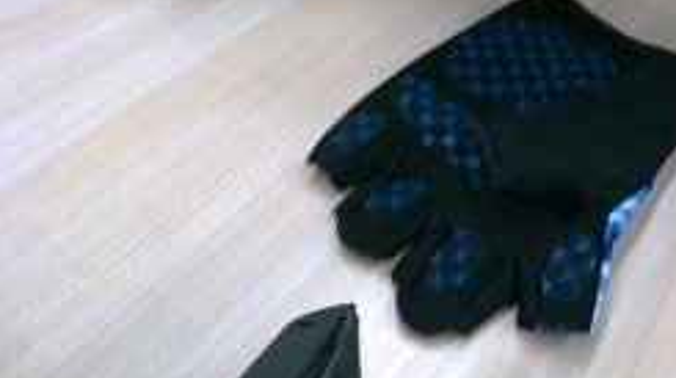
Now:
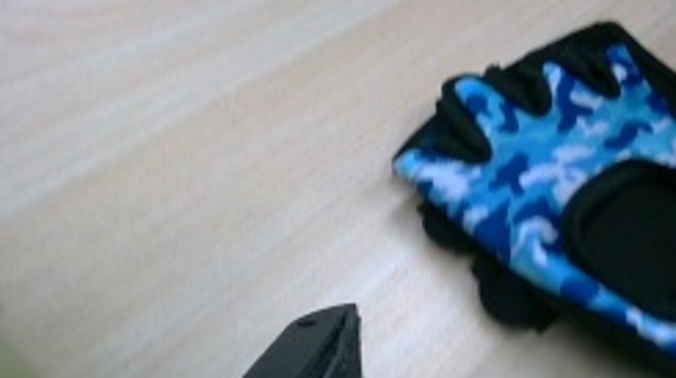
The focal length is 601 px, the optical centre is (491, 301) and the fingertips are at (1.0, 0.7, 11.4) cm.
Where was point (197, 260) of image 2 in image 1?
[104, 278]
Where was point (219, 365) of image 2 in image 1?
out of view
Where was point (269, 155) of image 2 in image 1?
[182, 159]
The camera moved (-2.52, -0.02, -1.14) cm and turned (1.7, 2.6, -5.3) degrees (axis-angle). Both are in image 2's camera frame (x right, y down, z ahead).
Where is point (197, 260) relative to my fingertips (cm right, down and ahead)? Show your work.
Same point in image 1: (104, 278)
Lens distortion: small
Without the rotation = (104, 278) rotated by (-1.7, -2.6, 5.3) degrees = (68, 257)
Parallax in x = 68 - 197 = -129 px
Pixels from centre = 68 - 491 = -423 px
Depth = (focal length * move right - pixels from centre * move ahead) / parallax = (601 * (-2.52) - (-423) * (-1.14)) / (-129) = (-1514.52 - 482.22) / (-129) = -1996.74 / (-129) = 15.5 cm
Right of the camera = (x - centre x) * depth / focal length = (197 - 491) * 15.5 / 601 = -7.6 cm
Down from the camera = (y - centre y) * depth / focal length = (260 - 301) * 15.5 / 601 = -1.1 cm
From the fingertips = (right, down, depth) - fingertips = (-7.6, -1.1, 15.5) - (1.0, 0.7, 11.4) = (-8.6, -1.8, 4.1) cm
Between the fingers? no
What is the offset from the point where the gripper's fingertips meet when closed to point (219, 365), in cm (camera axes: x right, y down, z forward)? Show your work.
Same point in image 1: out of view, so can't triangulate
Depth ≈ 14.2 cm
Right of the camera = (x - centre x) * depth / focal length = (219 - 491) * 14.2 / 601 = -6.4 cm
Down from the camera = (y - centre y) * depth / focal length = (365 - 301) * 14.2 / 601 = 1.5 cm
From the fingertips = (right, down, depth) - fingertips = (-6.4, 1.5, 14.2) - (1.0, 0.7, 11.4) = (-7.4, 0.8, 2.8) cm
Between the fingers? no
